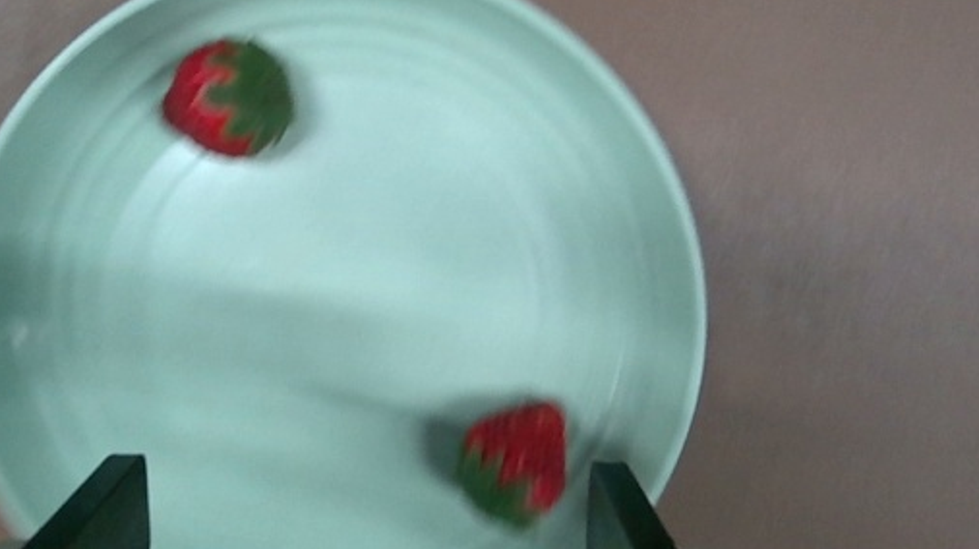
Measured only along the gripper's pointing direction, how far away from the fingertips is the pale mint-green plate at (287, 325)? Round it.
about 6 centimeters
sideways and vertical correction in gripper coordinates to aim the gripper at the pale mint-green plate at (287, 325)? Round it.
left: 3 centimeters, up: 3 centimeters
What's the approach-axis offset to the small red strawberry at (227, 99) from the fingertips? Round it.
about 3 centimeters
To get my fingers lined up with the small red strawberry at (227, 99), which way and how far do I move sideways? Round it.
left: 4 centimeters
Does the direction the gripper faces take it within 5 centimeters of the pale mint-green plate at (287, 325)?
yep
